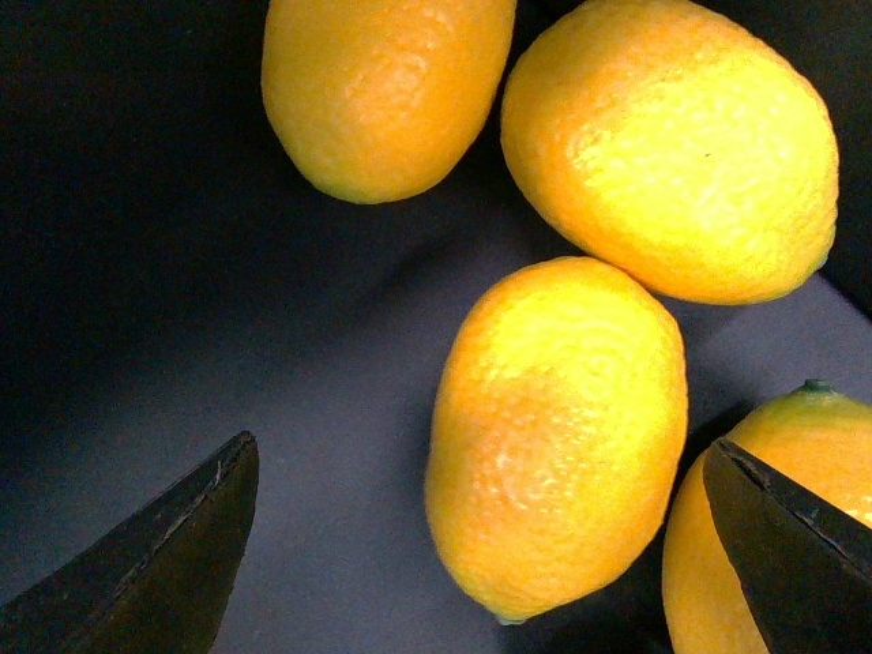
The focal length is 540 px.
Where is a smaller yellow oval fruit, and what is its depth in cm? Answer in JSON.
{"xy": [562, 409], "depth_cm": 10.3}
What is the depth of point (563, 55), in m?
0.11
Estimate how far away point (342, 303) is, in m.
0.16
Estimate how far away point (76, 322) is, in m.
0.16
